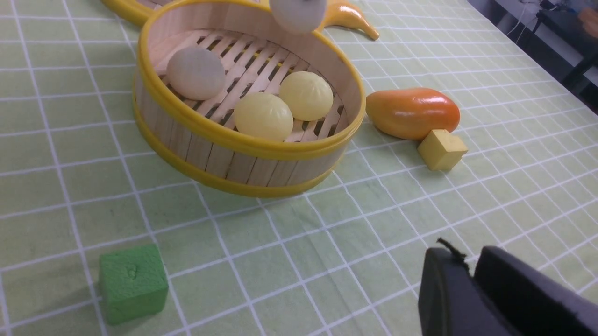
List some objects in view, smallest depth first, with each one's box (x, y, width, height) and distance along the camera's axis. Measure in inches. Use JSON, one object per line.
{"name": "green block", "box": [100, 244, 69, 81], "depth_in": 10.2}
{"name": "round wooden steamer basket", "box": [133, 0, 232, 197], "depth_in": 13.3}
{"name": "white round object", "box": [233, 92, 60, 49], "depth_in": 14.4}
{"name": "white round object", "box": [166, 46, 60, 55], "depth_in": 14.6}
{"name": "white round object", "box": [279, 71, 55, 50], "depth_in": 16.2}
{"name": "orange toy vegetable", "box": [366, 88, 94, 52], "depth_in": 19.1}
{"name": "yellow block", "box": [418, 129, 50, 41], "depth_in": 19.2}
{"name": "yellow toy banana", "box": [317, 0, 62, 40], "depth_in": 25.6}

